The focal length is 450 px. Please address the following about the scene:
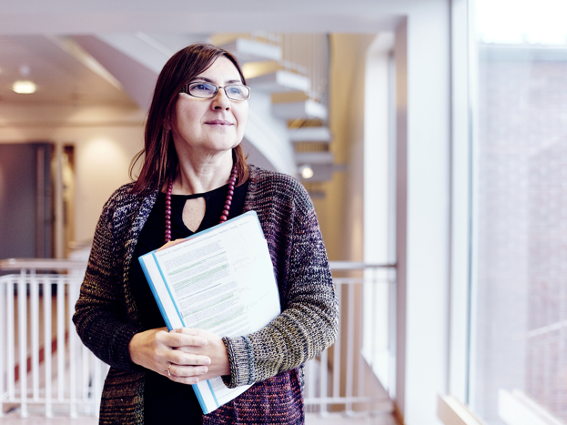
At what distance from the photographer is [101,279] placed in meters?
0.87

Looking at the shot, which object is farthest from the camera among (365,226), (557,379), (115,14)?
(365,226)

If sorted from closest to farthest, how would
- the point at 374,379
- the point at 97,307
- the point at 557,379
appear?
the point at 97,307 < the point at 557,379 < the point at 374,379

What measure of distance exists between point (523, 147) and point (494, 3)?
0.72 metres

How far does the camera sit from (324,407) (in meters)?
2.72

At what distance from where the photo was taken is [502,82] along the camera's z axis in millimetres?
1950

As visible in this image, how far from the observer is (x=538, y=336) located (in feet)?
5.34

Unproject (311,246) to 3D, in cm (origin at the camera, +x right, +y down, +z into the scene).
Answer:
(5, 6, 81)

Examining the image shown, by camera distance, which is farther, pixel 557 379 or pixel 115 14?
pixel 115 14

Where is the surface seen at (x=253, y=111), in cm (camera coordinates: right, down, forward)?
(-26, -89, 393)

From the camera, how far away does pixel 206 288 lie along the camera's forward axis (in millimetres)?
736

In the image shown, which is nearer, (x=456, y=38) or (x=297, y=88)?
(x=456, y=38)

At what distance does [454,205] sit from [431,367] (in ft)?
2.82

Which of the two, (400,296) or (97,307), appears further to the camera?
(400,296)

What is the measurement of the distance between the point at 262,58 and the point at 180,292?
127 inches

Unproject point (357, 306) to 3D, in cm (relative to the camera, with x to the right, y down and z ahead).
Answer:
(72, 91, 438)

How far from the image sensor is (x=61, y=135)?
22.4ft

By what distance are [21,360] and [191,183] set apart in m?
2.13

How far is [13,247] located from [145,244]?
7060 millimetres

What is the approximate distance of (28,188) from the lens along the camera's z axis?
267 inches

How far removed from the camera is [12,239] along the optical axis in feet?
22.2

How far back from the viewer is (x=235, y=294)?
29.6 inches

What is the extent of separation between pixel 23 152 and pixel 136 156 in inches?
269
